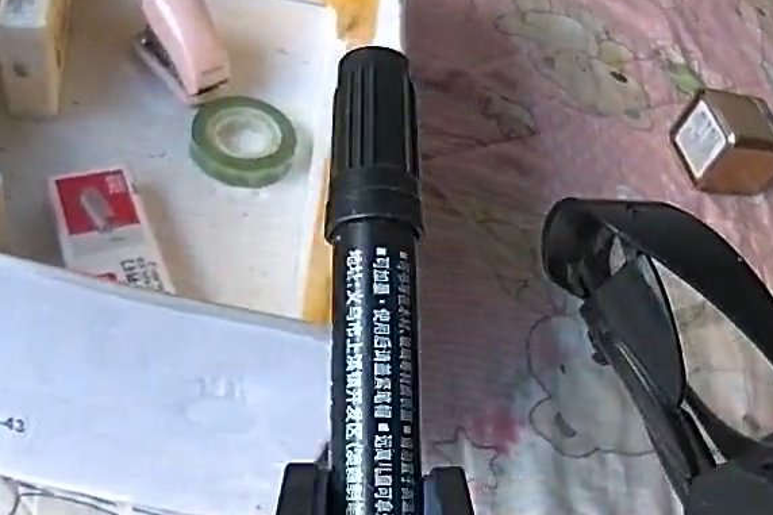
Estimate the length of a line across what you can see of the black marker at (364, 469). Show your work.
Real span ≈ 1.2 cm
Opposite edges: (332, 469), (420, 469)
Span in the image = 420 - 332 = 88 px
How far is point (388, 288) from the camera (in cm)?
12.6
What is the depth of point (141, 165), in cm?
35.2
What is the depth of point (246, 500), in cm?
25.7
